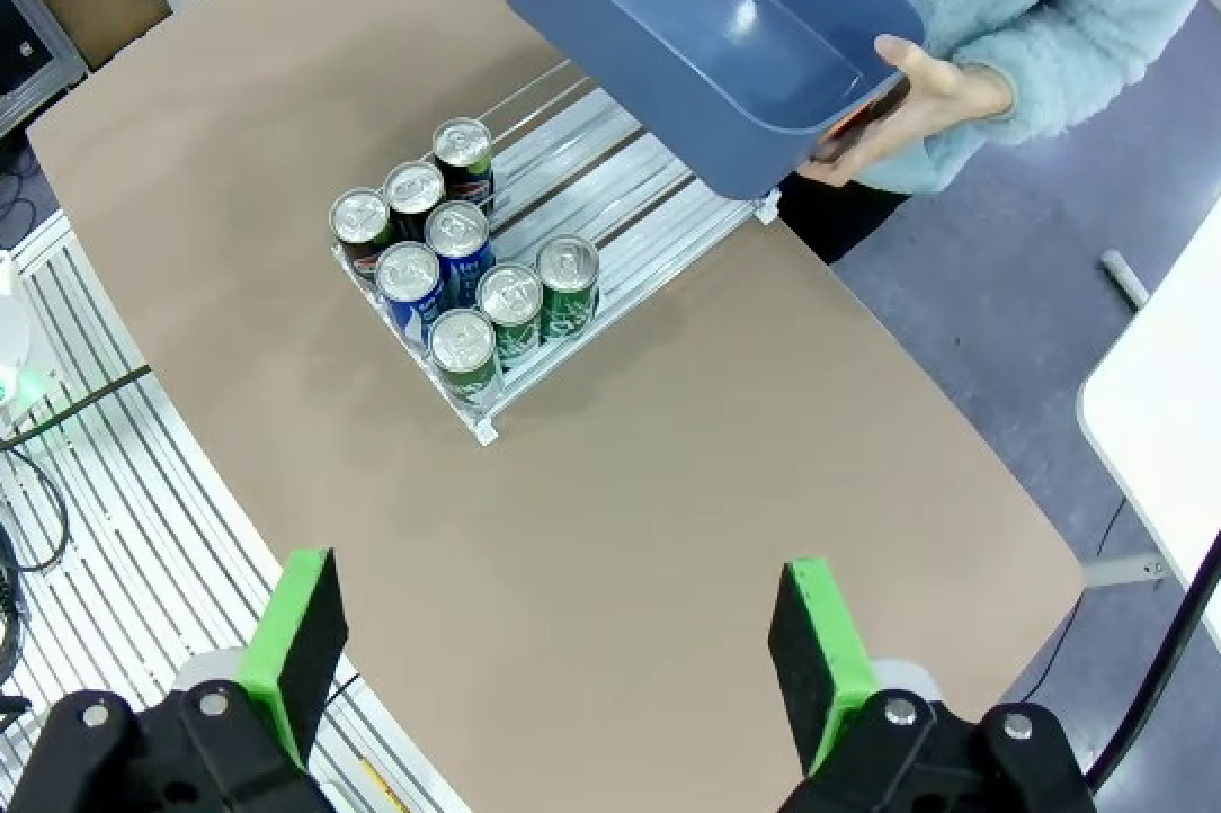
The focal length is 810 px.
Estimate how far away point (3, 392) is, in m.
0.860
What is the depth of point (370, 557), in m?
0.704
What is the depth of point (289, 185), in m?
0.819
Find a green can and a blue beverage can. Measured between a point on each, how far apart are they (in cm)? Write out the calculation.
Green can: at (462, 338), depth ≈ 61.7 cm
Blue beverage can: at (458, 228), depth ≈ 64.5 cm
Gap in the image plane ≈ 8.9 cm
Depth gap = 64.5 − 61.7 = 2.8 cm
Straight-line distance = √(gap in the image plane² + depth gap²) = √(8.9² + 2.8²) = 9.3 cm
